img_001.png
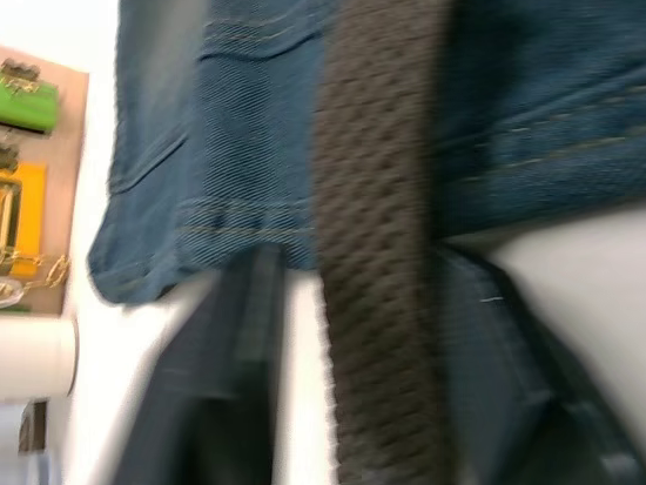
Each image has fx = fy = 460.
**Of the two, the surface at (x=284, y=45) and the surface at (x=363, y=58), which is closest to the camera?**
That's the surface at (x=363, y=58).

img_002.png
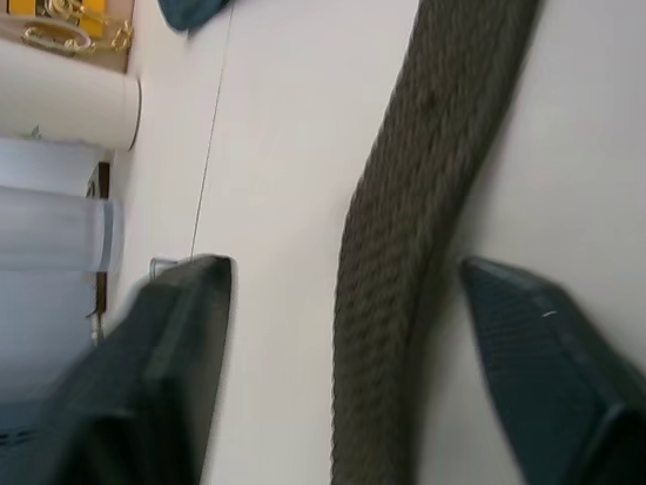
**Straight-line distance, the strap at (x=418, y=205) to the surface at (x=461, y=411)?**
About 42 mm, straight-line.

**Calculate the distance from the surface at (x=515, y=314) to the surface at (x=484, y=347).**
Approximately 12 mm.

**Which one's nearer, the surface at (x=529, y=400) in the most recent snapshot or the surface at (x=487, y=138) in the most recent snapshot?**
The surface at (x=529, y=400) in the most recent snapshot, I think.

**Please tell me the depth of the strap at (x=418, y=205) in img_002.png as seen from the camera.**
It's roughly 89 mm from the lens.

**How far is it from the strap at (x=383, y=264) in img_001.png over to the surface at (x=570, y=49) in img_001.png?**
Close to 44 mm.

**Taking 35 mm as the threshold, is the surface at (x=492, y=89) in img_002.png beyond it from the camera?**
Yes

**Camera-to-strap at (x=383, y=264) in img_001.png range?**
Around 77 mm.

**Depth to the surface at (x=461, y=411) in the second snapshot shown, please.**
It's about 92 mm away.

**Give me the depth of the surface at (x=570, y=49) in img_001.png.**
Approximately 72 mm.

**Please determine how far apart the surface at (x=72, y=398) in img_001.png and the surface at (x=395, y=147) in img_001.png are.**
I'd say 366 mm.

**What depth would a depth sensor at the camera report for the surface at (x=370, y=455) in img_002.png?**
Approximately 92 mm.

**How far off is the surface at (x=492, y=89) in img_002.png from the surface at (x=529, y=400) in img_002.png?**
They're about 55 mm apart.

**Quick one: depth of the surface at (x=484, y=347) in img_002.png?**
The camera is 83 mm from the surface at (x=484, y=347) in img_002.png.

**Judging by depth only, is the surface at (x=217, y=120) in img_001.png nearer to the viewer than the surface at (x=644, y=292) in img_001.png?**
No

